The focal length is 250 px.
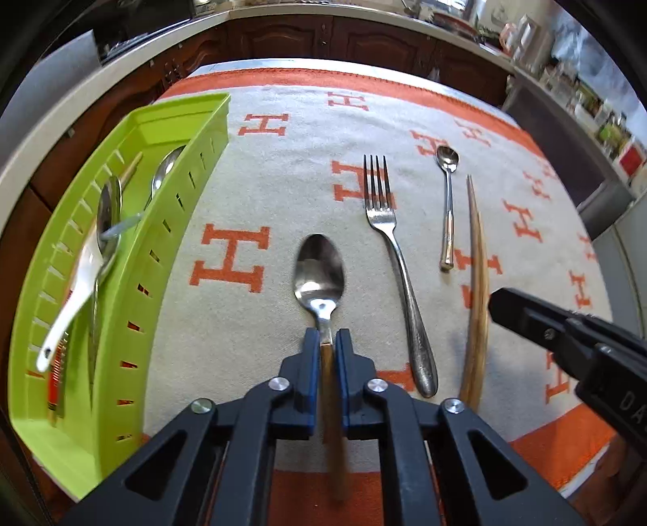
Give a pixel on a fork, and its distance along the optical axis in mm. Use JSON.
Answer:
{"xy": [398, 259], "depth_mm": 152}

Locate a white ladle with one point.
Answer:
(72, 299)

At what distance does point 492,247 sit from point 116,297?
9.78 inches

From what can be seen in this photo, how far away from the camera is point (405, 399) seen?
7.0 centimetres

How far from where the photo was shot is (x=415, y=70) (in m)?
0.636

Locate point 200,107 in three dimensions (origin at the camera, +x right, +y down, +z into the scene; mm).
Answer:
(-108, -148, 164)

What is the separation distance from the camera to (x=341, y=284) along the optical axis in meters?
0.139

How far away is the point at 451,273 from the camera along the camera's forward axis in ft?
0.502

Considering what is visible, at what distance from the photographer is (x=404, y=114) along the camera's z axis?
0.241m

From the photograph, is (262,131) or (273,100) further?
(273,100)

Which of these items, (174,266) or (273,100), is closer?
(174,266)

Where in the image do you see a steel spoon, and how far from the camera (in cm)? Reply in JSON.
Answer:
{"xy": [319, 271], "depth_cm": 14.1}

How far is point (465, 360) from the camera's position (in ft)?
0.421

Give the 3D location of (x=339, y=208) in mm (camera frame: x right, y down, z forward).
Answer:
(11, -46, 167)

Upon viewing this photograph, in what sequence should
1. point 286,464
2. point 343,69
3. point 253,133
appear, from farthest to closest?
point 343,69 → point 253,133 → point 286,464

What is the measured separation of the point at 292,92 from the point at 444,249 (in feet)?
0.832

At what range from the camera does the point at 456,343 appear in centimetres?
13.3

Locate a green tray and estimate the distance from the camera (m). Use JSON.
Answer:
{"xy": [121, 307], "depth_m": 0.087}

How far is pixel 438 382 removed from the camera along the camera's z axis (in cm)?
12.2

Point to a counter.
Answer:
(323, 9)

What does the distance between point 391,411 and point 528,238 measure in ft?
0.740

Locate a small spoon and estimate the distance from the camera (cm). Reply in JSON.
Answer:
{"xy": [448, 202], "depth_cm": 17.9}

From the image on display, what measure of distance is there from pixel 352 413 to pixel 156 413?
11.3 centimetres
